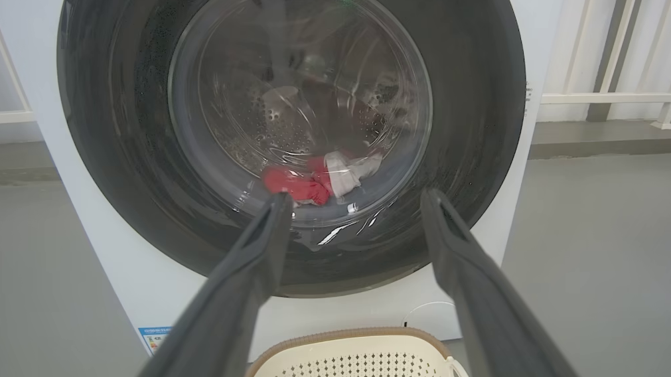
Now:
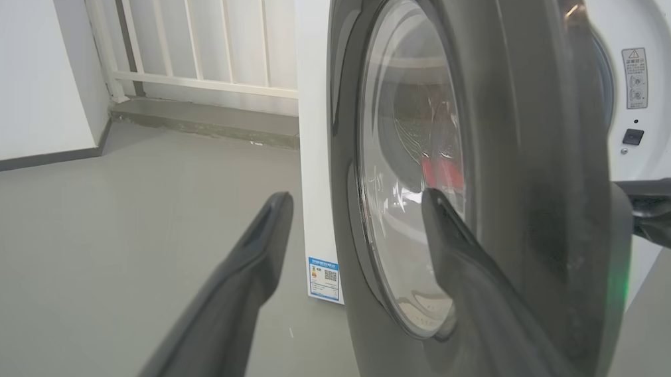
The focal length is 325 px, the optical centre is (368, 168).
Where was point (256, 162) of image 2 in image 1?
hidden
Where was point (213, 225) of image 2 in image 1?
[18, 309]
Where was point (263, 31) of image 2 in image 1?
hidden
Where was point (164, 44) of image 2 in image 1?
out of view
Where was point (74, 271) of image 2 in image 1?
out of view
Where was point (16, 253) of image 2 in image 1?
out of view
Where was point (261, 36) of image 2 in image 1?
hidden
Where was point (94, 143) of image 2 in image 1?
out of view
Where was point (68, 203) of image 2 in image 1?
out of view
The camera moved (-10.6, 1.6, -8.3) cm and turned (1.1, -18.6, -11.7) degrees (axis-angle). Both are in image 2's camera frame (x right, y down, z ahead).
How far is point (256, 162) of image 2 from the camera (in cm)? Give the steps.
Same point in image 1: hidden, so can't triangulate
Depth: about 140.5 cm
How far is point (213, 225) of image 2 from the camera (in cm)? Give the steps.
Same point in image 1: (18, 309)
Lens distortion: too large to triangulate
Depth: about 98.8 cm
